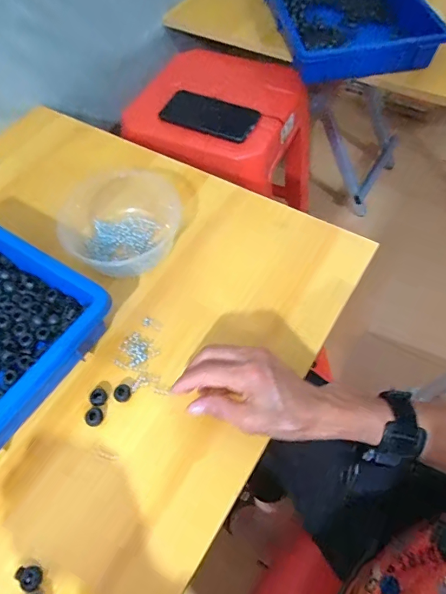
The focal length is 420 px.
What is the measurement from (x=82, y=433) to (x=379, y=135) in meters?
0.999

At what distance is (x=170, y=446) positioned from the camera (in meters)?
0.394

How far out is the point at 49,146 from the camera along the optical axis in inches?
23.75

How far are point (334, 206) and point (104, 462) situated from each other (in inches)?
34.79

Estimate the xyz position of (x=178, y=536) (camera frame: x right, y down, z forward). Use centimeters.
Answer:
(-3.8, 20.4, 36.0)

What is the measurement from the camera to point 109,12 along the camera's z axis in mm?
659

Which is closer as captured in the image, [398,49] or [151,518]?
[151,518]

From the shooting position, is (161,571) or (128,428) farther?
(128,428)

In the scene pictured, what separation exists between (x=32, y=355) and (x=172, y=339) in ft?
0.466

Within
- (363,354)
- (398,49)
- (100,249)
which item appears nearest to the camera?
(100,249)

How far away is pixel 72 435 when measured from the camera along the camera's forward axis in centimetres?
40.0

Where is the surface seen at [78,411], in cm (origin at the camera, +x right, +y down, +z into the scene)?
(-14.1, 11.2, 41.2)

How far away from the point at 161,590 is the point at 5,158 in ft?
1.854

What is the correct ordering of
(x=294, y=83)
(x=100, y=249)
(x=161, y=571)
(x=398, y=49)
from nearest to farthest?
1. (x=161, y=571)
2. (x=100, y=249)
3. (x=398, y=49)
4. (x=294, y=83)

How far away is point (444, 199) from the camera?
1082 mm

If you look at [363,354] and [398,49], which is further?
[363,354]

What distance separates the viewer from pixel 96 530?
36.2 centimetres

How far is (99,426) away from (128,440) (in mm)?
32

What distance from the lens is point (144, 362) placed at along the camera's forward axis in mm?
434

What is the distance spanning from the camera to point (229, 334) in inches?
18.01

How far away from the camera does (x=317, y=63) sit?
2.093ft

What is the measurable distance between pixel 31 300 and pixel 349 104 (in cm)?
87.4

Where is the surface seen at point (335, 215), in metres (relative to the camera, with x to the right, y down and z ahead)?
(0.291, -0.211, 1.096)
